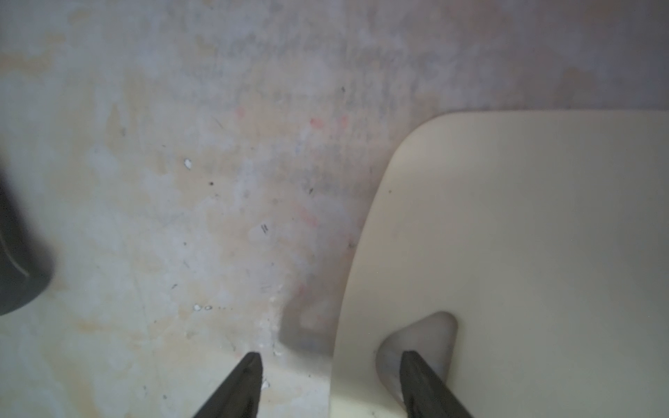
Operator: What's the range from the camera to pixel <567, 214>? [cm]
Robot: 7.7 cm
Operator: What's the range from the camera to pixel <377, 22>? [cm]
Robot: 8.4 cm
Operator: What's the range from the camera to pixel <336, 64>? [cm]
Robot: 8.8 cm
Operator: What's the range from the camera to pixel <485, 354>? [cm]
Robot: 8.2 cm
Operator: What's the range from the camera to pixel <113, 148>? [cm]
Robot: 10.9 cm
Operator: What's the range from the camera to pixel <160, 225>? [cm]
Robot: 11.0 cm
